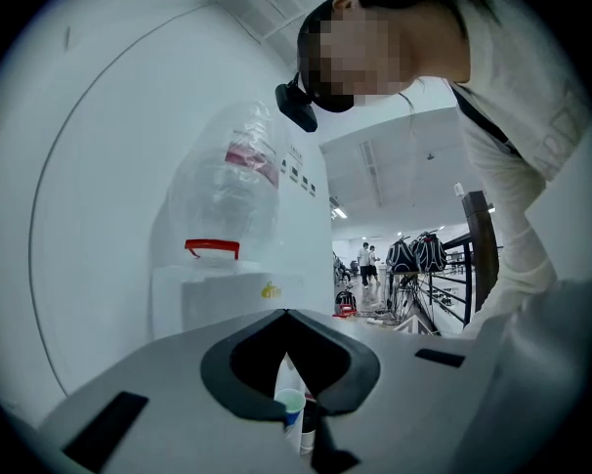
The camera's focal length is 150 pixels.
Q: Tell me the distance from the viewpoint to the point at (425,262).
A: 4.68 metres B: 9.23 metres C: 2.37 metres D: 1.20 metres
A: C
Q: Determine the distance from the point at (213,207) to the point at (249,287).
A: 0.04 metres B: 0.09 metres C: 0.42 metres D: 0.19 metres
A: D
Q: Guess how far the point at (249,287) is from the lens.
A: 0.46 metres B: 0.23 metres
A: B
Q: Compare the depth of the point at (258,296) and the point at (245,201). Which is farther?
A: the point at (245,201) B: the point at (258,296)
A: A
